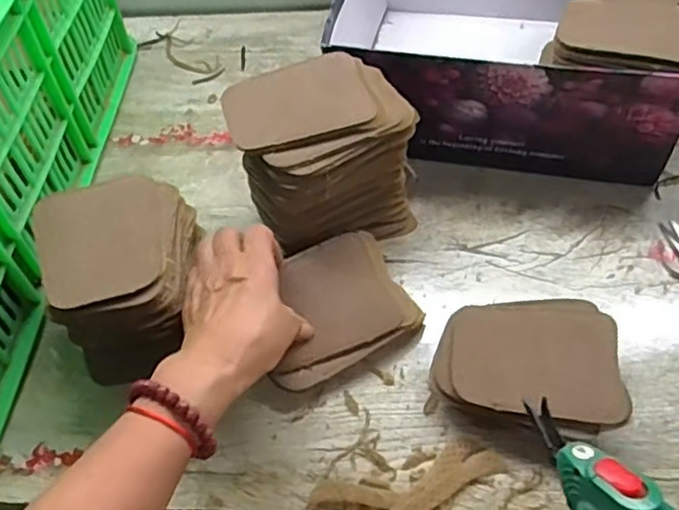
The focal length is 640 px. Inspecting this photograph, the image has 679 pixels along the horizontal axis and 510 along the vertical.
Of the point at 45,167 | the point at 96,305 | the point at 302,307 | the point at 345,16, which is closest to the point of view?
the point at 96,305

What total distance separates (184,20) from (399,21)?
0.904ft

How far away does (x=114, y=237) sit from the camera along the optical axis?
44.7cm

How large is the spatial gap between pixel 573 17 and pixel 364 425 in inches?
15.54

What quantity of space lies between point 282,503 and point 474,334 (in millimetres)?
178

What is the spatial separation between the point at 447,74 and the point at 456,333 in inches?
8.67

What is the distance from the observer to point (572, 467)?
1.017 feet

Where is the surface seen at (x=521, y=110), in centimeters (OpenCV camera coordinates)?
(15.7, -12.4, 55.2)

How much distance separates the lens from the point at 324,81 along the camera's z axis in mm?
523

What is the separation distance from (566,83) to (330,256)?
0.23 meters

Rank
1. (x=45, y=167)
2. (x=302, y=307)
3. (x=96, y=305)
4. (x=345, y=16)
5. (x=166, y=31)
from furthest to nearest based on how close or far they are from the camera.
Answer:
1. (x=166, y=31)
2. (x=345, y=16)
3. (x=45, y=167)
4. (x=302, y=307)
5. (x=96, y=305)

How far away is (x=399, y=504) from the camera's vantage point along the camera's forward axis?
41.6cm

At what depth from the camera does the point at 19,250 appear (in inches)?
20.29

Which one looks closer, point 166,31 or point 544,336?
point 544,336

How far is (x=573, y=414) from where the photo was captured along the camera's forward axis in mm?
423

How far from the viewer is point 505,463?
437mm

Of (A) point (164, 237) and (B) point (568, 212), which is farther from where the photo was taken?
(B) point (568, 212)

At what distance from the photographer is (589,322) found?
0.46 meters

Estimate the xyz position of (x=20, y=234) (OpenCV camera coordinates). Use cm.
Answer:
(-25.6, -1.6, 51.3)

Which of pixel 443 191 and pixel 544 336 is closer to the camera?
pixel 544 336

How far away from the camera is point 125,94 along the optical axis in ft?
2.40

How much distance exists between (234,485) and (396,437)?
0.389 ft

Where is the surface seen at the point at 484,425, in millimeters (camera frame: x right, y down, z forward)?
(103, 121, 456)
